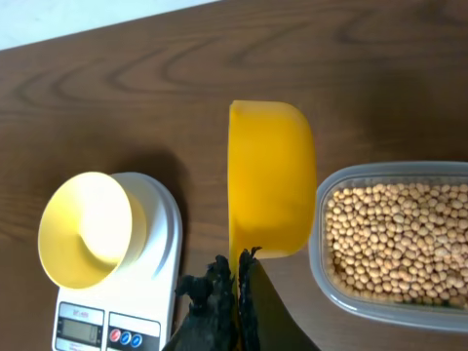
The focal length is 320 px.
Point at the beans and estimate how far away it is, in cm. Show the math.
Position in the image: (424, 239)
Opposite edges: (422, 302), (423, 184)
Apparent span = √((423 - 422)² + (302 - 184)²) = 118 px
True span ≈ 9.3 cm
Depth = focal length · true span / apparent span = 320 · 9.3 / 118 = 25.2 cm
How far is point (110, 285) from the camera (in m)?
0.360
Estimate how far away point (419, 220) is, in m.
0.250
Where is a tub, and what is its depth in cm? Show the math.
Position in the image: (424, 168)
Opposite edges: (425, 162), (425, 328)
Apparent span = 328 - 162 = 166 px
True span ≈ 12.2 cm
Depth = focal length · true span / apparent span = 320 · 12.2 / 166 = 23.5 cm
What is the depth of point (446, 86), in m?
0.324
